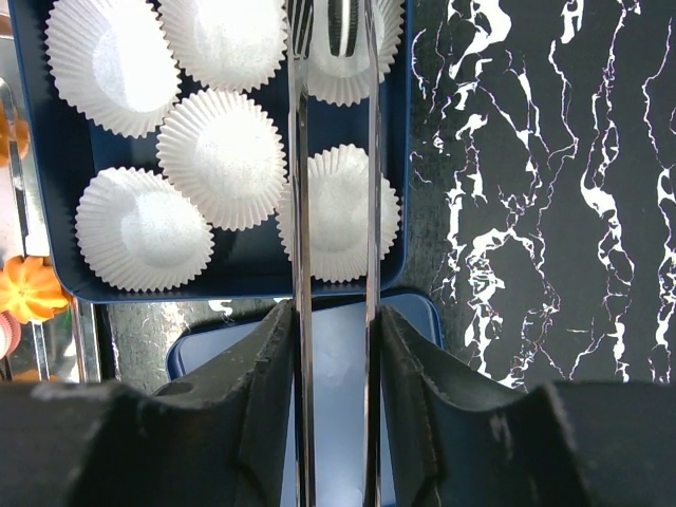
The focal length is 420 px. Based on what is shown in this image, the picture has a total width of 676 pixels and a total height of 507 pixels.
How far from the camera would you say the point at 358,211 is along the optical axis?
0.860 ft

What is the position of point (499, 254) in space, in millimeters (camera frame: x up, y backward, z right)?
(3, -282, 107)

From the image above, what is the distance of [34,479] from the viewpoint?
0.095 ft

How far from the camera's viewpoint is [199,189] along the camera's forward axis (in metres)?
0.23

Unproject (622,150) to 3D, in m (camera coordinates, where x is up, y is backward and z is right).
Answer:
(0.072, -0.273, 0.187)

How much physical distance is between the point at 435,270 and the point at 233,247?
13.5 cm

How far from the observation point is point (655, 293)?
296 mm

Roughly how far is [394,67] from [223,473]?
0.23m

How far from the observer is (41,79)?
202 millimetres

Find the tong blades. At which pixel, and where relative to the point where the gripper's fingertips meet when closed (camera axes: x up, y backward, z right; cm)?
(374, 358), offset (-1.3, 1.5, 1.2)

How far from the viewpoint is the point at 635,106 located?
0.876 ft

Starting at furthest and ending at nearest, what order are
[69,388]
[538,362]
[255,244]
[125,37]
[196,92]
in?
[538,362], [255,244], [196,92], [125,37], [69,388]

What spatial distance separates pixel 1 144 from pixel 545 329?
371 millimetres

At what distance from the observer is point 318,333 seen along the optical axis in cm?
28.5

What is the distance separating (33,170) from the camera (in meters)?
0.25

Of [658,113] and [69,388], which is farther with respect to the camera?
[658,113]

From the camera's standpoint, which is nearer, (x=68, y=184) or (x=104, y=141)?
(x=68, y=184)

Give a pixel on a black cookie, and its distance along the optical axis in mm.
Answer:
(338, 26), 224 mm

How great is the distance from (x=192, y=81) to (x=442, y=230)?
0.18 metres
